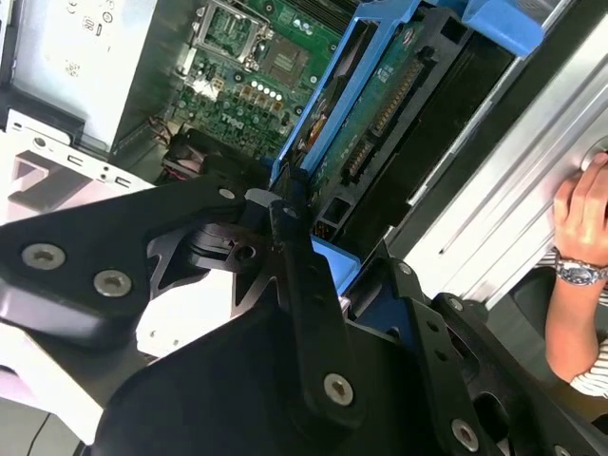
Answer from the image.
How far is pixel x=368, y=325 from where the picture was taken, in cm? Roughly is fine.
12
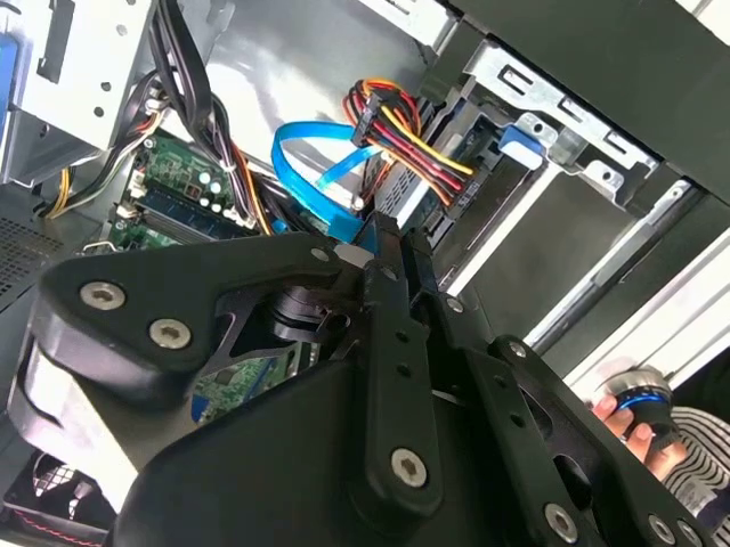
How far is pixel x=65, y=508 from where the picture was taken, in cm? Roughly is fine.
31
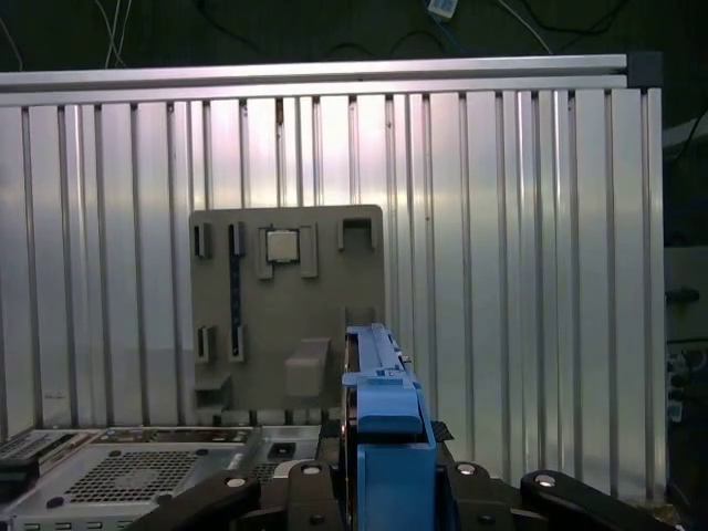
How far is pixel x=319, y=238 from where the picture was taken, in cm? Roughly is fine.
47
